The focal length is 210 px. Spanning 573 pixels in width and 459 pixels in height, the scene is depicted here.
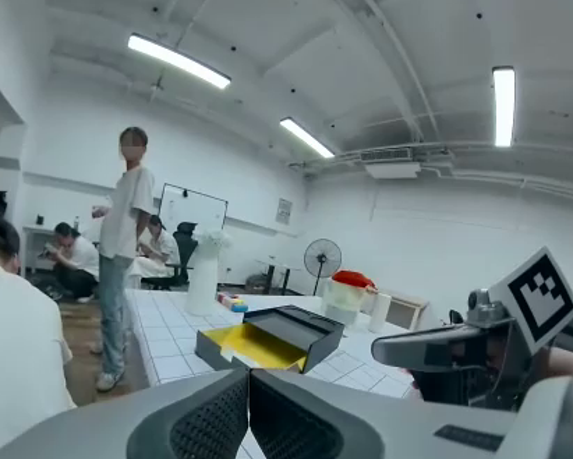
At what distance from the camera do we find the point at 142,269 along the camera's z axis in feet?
6.354

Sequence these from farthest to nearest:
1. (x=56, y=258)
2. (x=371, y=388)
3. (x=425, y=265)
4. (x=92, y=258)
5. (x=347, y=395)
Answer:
1. (x=425, y=265)
2. (x=92, y=258)
3. (x=56, y=258)
4. (x=371, y=388)
5. (x=347, y=395)

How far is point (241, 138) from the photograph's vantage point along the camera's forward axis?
13.582 feet

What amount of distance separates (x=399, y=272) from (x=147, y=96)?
5.360 m

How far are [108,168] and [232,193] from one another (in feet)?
7.324

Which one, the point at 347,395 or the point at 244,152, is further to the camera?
the point at 244,152

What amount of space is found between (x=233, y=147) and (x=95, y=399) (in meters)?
4.256

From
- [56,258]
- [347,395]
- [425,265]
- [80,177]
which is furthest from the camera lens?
[425,265]

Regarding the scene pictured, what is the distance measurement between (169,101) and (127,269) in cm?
326.5

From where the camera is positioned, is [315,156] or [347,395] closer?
[347,395]

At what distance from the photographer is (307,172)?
5449 mm

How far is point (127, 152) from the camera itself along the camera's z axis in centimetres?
117.2

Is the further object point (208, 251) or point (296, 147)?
point (296, 147)

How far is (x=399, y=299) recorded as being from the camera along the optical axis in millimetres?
2974

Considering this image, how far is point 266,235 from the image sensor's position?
4765 millimetres

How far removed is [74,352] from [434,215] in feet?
17.011

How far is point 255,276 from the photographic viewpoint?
178.93 inches

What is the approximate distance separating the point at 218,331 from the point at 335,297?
22.76 inches

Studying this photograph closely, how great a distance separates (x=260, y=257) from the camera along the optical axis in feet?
15.258

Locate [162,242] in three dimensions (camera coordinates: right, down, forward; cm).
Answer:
(-143.6, 11.3, 218.1)

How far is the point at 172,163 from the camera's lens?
3.190 m

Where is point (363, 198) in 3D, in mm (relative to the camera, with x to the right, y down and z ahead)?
(1666, -682, 4628)

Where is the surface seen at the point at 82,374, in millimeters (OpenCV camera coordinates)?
(-1273, 897, 746)
